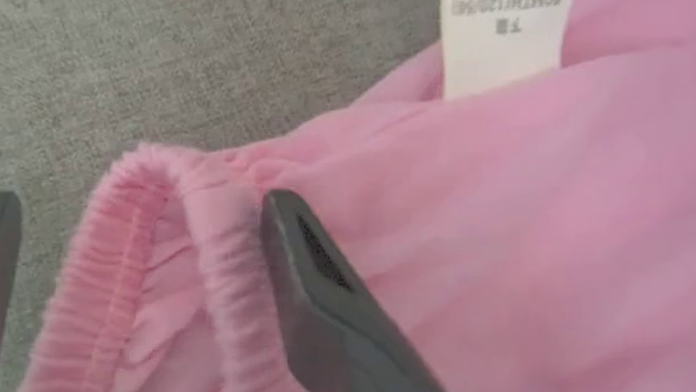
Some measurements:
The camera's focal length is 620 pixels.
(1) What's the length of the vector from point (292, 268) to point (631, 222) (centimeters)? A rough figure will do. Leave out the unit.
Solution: 7
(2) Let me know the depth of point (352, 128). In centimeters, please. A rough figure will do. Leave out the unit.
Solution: 12
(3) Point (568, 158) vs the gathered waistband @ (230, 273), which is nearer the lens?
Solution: gathered waistband @ (230, 273)
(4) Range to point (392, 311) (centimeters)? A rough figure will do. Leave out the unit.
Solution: 11
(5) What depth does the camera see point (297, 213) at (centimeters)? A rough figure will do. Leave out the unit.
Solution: 10
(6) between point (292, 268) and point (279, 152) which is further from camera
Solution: point (279, 152)
